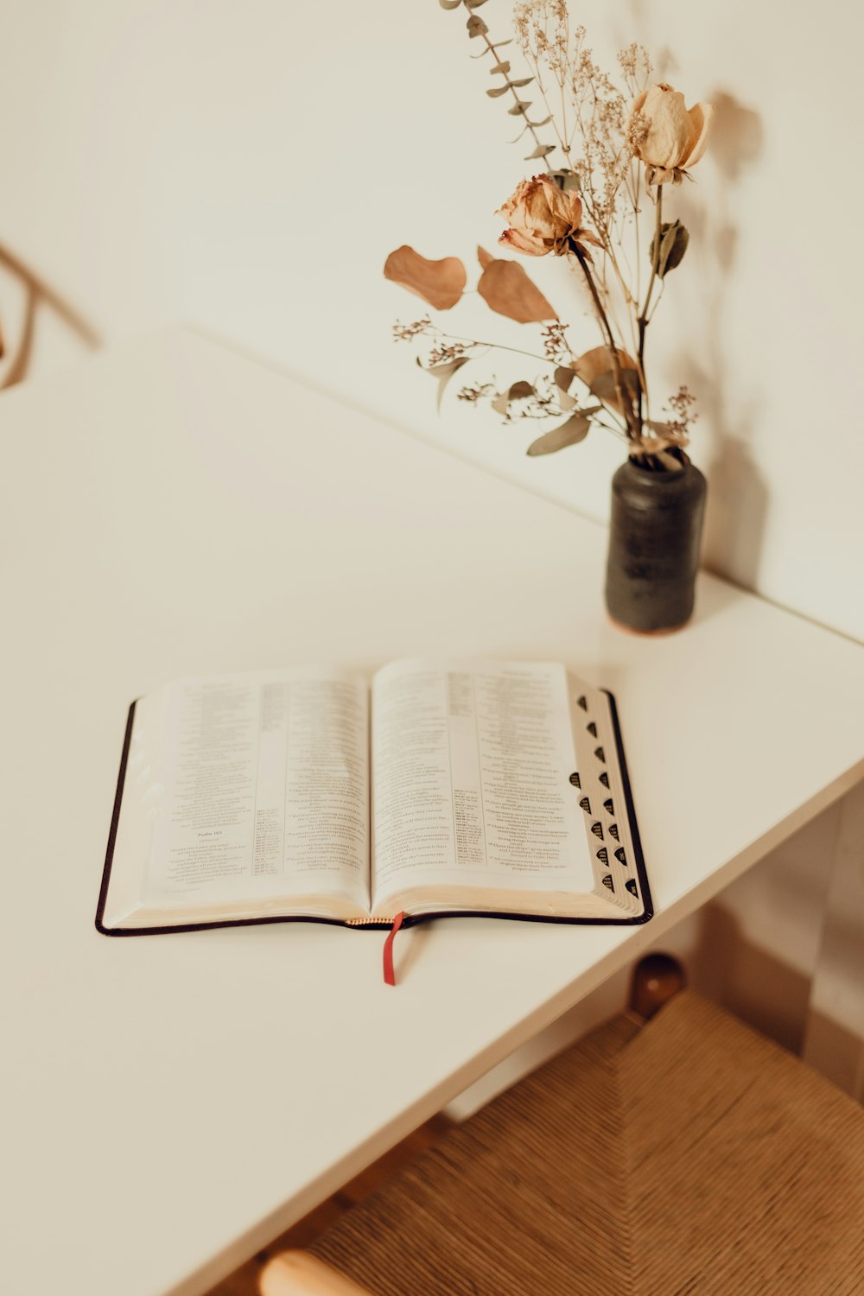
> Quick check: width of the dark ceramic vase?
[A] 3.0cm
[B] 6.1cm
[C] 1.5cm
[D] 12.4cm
B
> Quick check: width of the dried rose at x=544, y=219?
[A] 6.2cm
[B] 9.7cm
A
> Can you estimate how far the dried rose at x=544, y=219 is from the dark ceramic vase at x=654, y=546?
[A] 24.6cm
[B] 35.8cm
A
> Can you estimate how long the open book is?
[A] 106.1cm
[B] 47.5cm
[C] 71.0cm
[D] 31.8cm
D
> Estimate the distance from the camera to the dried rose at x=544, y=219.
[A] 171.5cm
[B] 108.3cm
B
